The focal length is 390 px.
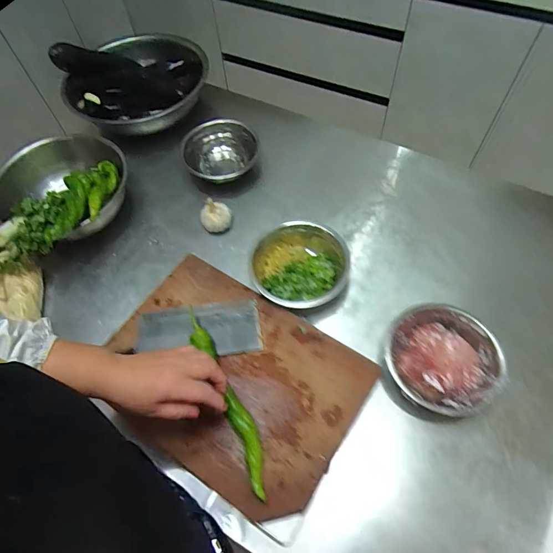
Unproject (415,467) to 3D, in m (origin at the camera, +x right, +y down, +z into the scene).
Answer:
(0.197, 0.272, 0.548)

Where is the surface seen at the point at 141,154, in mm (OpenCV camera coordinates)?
(-317, -286, 901)

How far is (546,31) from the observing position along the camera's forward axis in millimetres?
1146

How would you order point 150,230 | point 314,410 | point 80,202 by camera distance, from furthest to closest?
1. point 150,230
2. point 80,202
3. point 314,410

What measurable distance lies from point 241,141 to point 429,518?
2.493ft

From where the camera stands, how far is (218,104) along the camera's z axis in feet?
3.407

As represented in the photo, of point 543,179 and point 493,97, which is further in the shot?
point 543,179

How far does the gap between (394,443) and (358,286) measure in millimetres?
268

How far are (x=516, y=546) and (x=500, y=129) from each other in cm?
144.6

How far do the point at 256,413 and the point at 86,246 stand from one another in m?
0.470

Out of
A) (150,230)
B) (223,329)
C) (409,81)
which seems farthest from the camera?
(409,81)

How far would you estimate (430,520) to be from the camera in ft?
1.700

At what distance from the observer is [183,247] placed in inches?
29.65

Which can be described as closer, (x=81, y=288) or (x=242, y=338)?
(x=242, y=338)

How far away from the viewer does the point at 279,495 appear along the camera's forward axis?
20.11 inches

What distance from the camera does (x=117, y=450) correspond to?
0.410 meters

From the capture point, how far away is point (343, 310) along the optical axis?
2.274ft

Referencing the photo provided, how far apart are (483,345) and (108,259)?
26.33 inches

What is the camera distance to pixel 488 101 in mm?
1400

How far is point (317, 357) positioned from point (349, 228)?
0.902ft

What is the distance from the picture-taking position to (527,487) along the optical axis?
532mm

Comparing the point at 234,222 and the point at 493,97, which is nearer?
the point at 234,222

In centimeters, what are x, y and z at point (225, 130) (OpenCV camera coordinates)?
(-11.3, -32.4, 85.6)
